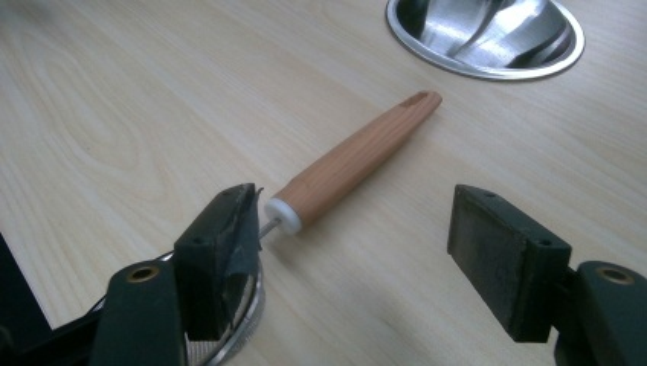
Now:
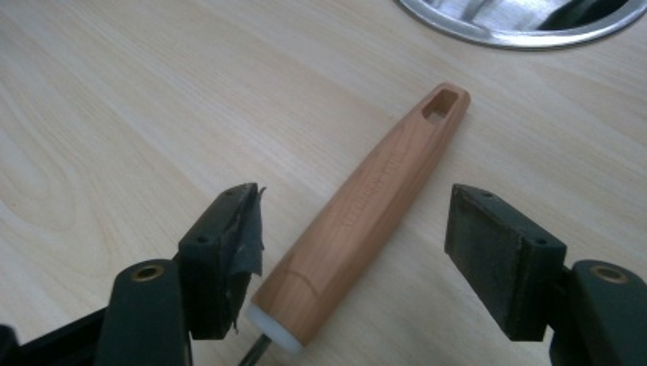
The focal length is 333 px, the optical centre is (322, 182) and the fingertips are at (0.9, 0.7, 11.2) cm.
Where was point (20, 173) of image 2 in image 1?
[93, 127]
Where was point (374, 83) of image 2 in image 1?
[373, 90]
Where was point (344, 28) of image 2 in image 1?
[354, 51]
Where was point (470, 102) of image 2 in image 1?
[441, 104]
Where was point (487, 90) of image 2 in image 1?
[457, 103]
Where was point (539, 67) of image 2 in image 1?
[496, 92]
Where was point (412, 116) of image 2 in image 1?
[395, 110]
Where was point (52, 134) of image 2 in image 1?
[120, 102]
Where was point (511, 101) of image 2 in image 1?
[475, 112]
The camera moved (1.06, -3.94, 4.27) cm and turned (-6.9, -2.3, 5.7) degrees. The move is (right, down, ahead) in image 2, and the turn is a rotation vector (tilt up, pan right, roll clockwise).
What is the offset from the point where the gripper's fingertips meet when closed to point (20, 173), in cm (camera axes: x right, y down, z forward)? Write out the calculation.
Match in image 1: (93, 127)
Lens distortion: small
Corrected for the turn = (93, 127) rotated by (6.9, 2.3, -5.7) degrees = (101, 110)
Parallax in x = 101 - 20 = 81 px
Pixels from centre = 101 - 322 = -221 px
Depth = (focal length * move right - pixels from centre * move ahead) / parallax = (333 * 1.06 - (-221) * 4.27) / 81 = (352.98 - (-943.67)) / 81 = 1296.65 / 81 = 16.0 cm
Right of the camera ≈ -14.7 cm
Down from the camera ≈ -0.5 cm
Offset = (right, down, depth) - fingertips = (-14.7, -0.5, 16.0) - (0.9, 0.7, 11.2) = (-15.6, -1.2, 4.8) cm
Would the fingertips close on that exact spot? no
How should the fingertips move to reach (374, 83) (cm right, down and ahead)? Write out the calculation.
Match in image 1: (373, 90)
Lens distortion: small
Corrected for the turn = (373, 90) rotated by (6.9, 2.3, -5.7) degrees = (377, 39)
Parallax in y = 39 - 83 = -44 px
Pixels from centre = 39 - 182 = -143 px
Depth = (focal length * move down - pixels from centre * move ahead) / parallax = (333 * (-3.94) - (-143) * 4.27) / (-44) = (-1312.02 - (-610.61)) / (-44) = -701.41 / (-44) = 15.9 cm
Right of the camera = (x - centre x) * depth / focal length = (374 - 322) * 15.9 / 333 = 2.5 cm
Down from the camera = (y - centre y) * depth / focal length = (83 - 182) * 15.9 / 333 = -4.7 cm
Offset = (right, down, depth) - fingertips = (2.5, -4.7, 15.9) - (0.9, 0.7, 11.2) = (1.6, -5.4, 4.7) cm
Would the fingertips close on that exact spot? no
